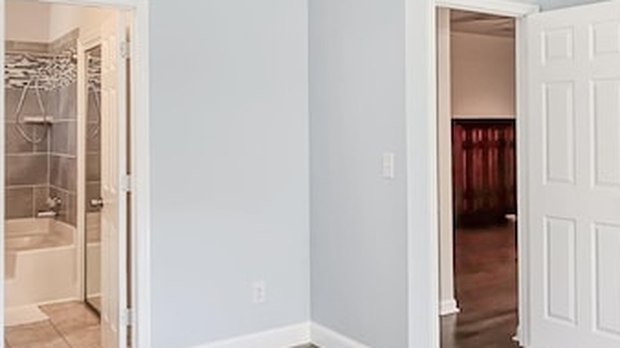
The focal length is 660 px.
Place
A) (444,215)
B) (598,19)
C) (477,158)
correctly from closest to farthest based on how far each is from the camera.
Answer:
1. (598,19)
2. (444,215)
3. (477,158)

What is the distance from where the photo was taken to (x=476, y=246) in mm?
7033

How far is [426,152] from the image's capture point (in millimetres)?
3299

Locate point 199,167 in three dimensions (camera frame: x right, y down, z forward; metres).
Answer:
(-0.59, -0.04, 3.68)

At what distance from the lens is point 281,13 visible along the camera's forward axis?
3883 millimetres

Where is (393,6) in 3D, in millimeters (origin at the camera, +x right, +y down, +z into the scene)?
(421, -844, 3283)

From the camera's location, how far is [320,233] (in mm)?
3976

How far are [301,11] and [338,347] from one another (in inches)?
77.3

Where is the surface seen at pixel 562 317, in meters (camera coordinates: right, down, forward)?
(1.37, 0.79, 3.51)

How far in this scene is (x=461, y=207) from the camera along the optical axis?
26.9ft

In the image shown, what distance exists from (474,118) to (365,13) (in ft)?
16.9

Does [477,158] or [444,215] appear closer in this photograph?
[444,215]

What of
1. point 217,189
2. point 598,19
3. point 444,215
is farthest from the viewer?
point 444,215

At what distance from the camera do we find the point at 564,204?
135 inches

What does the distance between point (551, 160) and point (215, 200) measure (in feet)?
6.07

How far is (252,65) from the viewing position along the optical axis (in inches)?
150

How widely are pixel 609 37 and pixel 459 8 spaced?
783mm

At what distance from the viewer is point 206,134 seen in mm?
3689

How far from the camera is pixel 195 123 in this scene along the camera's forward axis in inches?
144

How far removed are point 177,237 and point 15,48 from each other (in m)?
3.32

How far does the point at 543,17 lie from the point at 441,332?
2061 millimetres

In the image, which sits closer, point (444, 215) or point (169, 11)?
point (169, 11)

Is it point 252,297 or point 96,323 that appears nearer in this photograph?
point 252,297
